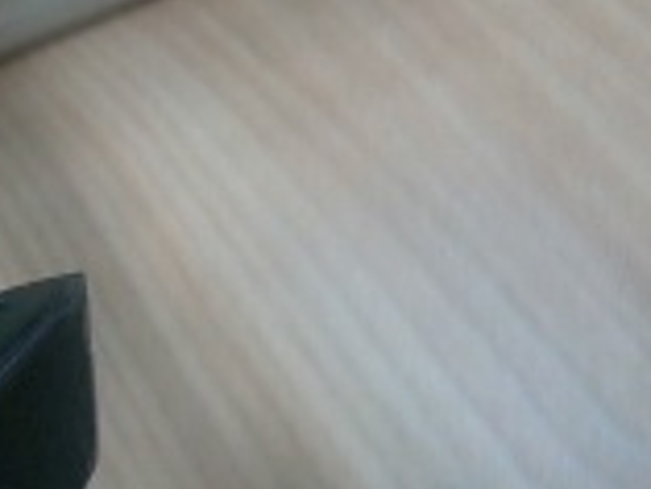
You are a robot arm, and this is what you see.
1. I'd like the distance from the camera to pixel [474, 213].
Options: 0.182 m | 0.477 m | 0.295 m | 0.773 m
0.182 m
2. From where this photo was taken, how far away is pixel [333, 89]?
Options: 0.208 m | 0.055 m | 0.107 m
0.208 m
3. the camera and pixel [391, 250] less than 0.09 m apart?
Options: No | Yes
No
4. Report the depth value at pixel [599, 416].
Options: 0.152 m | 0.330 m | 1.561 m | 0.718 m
0.152 m
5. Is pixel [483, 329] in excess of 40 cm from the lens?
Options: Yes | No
No
